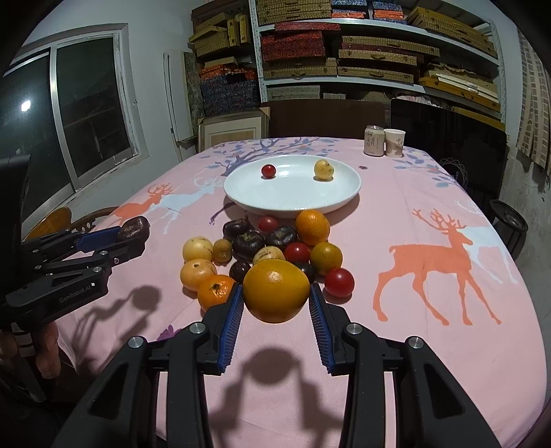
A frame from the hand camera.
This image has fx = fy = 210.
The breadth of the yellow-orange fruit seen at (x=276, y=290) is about 3.6 cm.
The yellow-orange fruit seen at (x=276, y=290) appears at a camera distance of 10.8 cm.
